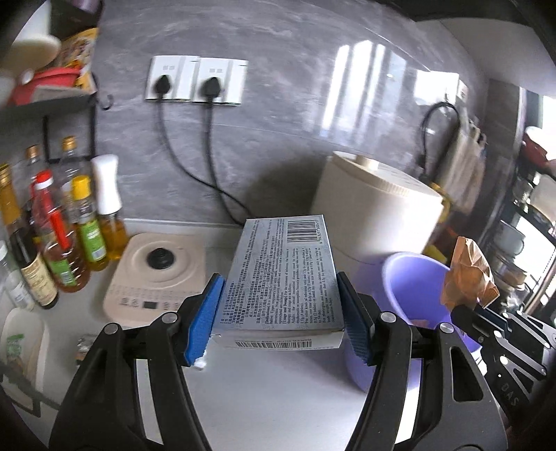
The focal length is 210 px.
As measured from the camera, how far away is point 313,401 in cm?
21.2

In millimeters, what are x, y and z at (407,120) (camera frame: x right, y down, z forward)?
(331, -261, 425)

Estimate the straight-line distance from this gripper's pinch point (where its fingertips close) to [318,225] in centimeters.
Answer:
4.9

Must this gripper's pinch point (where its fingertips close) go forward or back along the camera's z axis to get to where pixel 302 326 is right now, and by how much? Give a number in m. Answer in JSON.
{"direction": "back", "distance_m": 0.043}

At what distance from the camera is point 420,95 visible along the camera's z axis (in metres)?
0.393

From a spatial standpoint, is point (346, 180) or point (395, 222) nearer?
point (395, 222)

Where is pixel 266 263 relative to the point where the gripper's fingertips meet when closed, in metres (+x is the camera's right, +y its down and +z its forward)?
(-0.006, -0.011, -0.006)

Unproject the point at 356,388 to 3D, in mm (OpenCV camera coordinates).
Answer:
(119, 248, 232)

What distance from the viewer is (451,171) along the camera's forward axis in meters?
0.465

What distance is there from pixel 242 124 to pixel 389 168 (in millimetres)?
290

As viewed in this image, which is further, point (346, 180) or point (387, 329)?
point (346, 180)

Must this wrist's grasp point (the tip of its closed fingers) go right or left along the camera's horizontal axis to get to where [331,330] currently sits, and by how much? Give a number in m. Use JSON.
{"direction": "right", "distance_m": 0.025}

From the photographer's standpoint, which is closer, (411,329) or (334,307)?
(411,329)

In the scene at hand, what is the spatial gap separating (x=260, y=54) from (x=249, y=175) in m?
0.243

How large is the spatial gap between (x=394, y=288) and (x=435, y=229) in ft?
1.342

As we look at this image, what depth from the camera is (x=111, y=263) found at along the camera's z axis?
336mm

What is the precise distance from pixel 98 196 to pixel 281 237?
1.172 feet

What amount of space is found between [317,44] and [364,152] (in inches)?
10.54

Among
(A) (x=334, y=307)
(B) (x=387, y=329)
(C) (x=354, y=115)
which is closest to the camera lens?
(B) (x=387, y=329)

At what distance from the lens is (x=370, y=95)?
37.9 cm

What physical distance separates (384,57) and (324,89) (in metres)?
0.191

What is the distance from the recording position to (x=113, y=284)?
27.0 cm

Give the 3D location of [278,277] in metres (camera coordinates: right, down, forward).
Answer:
(0.001, 0.030, 0.114)

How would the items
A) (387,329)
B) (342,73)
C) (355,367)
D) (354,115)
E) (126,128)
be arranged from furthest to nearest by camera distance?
(354,115)
(342,73)
(126,128)
(355,367)
(387,329)

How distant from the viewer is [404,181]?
0.923 ft

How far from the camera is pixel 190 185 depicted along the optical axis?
39.9cm

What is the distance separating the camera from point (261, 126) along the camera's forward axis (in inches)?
14.67
